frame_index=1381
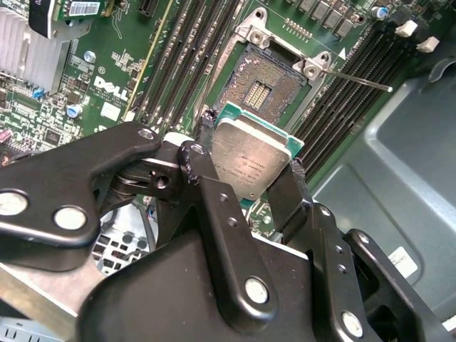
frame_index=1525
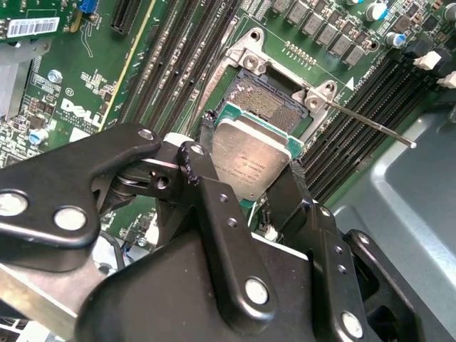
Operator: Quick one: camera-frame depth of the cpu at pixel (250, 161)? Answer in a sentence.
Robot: In this image, the depth of the cpu at pixel (250, 161) is roughly 14.6 centimetres.
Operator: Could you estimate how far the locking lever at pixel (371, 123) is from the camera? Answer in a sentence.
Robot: From the lens, the locking lever at pixel (371, 123) is about 13.4 centimetres away.
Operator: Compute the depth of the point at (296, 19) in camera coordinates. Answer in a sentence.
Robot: From where the picture was taken, the point at (296, 19) is about 15.0 centimetres away.
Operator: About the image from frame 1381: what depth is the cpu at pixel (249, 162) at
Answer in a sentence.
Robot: The cpu at pixel (249, 162) lies at roughly 14.8 centimetres from the camera.
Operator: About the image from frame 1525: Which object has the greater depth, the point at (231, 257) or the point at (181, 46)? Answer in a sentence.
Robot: Given the point at (231, 257) and the point at (181, 46), the farther one from the lens is the point at (181, 46).
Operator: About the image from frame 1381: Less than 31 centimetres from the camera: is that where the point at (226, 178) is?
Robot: yes
